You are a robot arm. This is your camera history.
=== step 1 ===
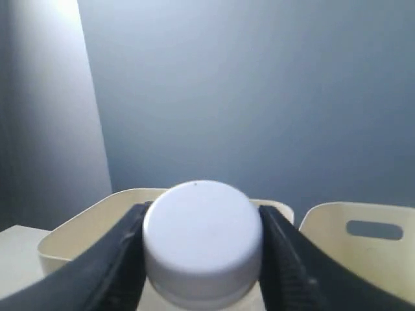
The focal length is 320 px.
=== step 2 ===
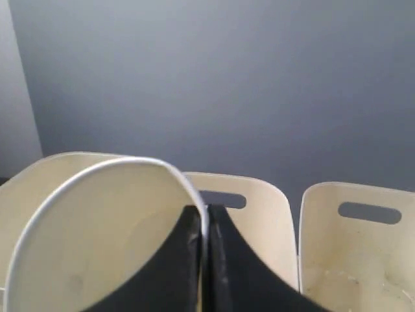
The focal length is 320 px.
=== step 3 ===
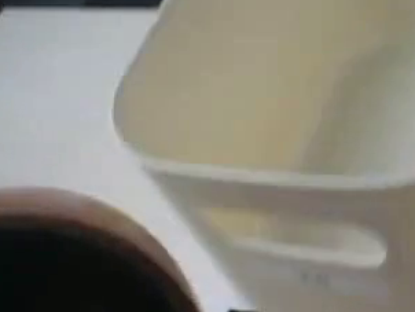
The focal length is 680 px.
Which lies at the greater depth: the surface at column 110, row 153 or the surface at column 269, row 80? Probably the surface at column 110, row 153.
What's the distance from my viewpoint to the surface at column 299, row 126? 432 mm or so.
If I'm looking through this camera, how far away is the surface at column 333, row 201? Roughly 224 mm from the viewpoint.
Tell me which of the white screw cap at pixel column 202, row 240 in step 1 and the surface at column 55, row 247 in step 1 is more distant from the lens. The surface at column 55, row 247 in step 1 is further.
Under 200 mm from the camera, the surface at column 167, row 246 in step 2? Yep.
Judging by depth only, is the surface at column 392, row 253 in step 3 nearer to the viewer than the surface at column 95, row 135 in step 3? Yep.
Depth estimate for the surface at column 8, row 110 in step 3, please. 629 mm or so.
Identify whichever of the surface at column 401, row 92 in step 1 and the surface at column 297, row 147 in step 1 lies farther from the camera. The surface at column 297, row 147 in step 1, by depth.
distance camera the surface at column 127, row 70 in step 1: The depth is 984 mm.
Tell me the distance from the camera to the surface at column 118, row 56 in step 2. The camera is 760 mm from the surface at column 118, row 56 in step 2.
